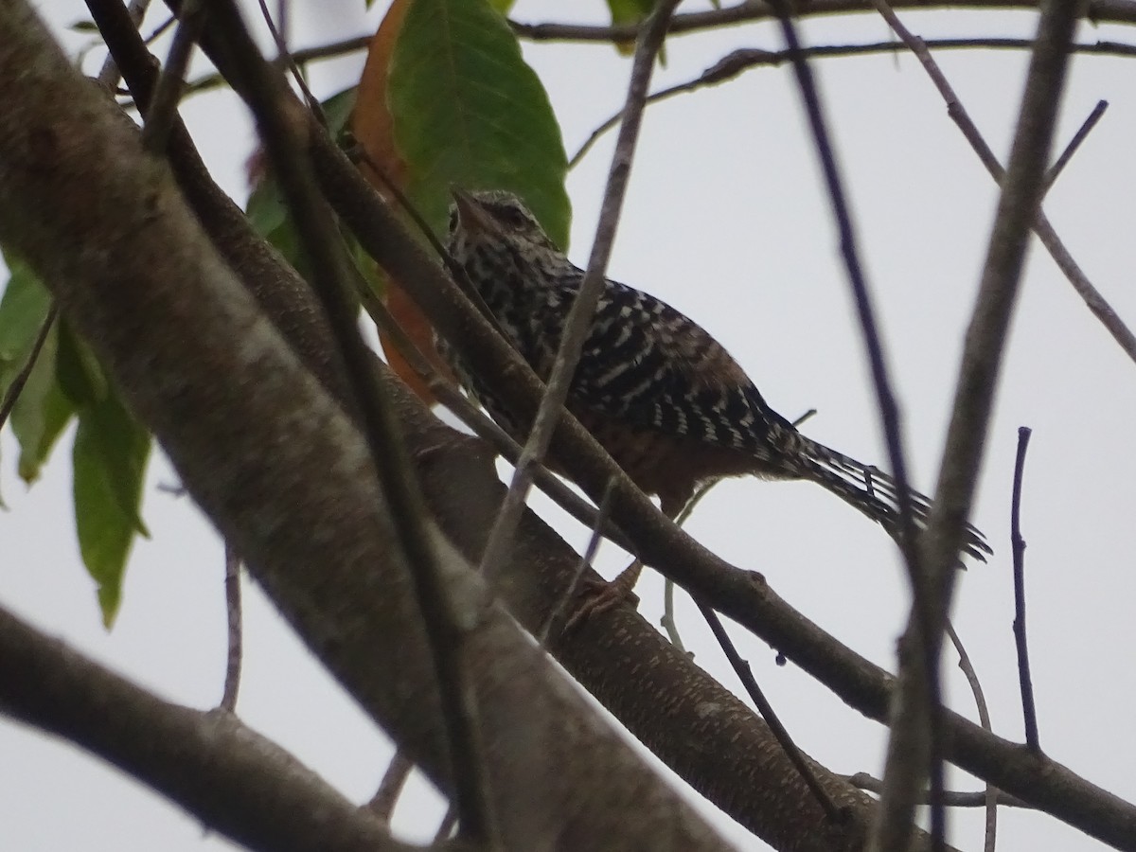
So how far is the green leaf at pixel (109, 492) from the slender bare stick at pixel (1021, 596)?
12.2 in

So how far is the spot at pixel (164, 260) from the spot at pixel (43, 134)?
2.0 in

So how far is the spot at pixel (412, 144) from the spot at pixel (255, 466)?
6.9 in

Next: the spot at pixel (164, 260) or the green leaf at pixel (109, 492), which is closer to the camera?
the spot at pixel (164, 260)

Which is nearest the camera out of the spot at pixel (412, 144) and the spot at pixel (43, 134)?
the spot at pixel (43, 134)

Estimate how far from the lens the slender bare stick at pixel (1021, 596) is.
24.1 in

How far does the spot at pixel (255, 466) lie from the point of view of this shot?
22.7 in

